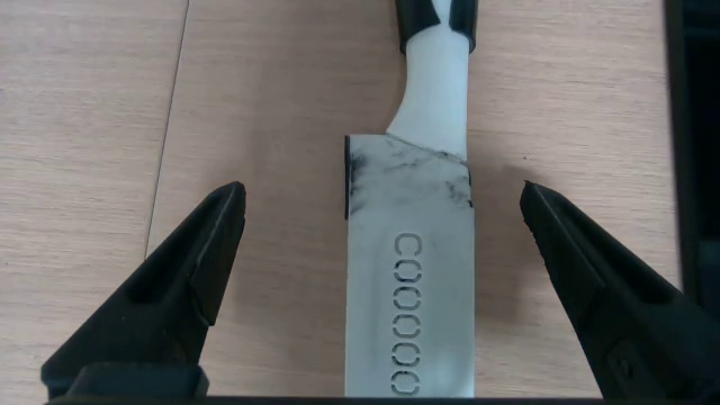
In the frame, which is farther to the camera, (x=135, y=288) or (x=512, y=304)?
(x=512, y=304)

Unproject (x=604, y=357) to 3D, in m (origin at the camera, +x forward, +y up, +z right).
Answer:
(0.082, -0.035, 0.055)

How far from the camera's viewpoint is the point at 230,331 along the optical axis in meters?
0.14

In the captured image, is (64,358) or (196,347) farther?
(196,347)

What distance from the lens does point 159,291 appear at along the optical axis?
0.262ft

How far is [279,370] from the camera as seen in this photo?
13.4 centimetres

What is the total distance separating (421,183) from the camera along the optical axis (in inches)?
4.08

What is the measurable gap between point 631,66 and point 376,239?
122 mm

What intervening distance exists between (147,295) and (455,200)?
0.08 meters

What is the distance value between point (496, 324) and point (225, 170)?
11.6 centimetres

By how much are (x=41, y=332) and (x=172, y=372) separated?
12.5 cm

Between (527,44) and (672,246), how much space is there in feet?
0.30

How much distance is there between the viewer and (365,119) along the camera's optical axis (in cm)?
14.1

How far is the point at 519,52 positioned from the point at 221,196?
0.392ft

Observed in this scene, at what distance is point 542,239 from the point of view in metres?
0.11

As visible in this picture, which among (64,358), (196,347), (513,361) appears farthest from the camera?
(513,361)

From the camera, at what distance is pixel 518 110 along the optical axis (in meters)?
0.14

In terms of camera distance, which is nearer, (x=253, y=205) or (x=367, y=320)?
(x=367, y=320)

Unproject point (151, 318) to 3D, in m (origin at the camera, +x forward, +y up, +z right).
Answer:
(0.070, -0.023, -0.040)

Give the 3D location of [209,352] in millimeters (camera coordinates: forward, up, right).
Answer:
(134, -55, -54)

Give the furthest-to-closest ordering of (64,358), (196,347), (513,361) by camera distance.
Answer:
(513,361) → (196,347) → (64,358)

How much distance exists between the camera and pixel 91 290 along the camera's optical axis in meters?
0.14

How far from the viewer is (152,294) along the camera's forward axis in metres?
0.08
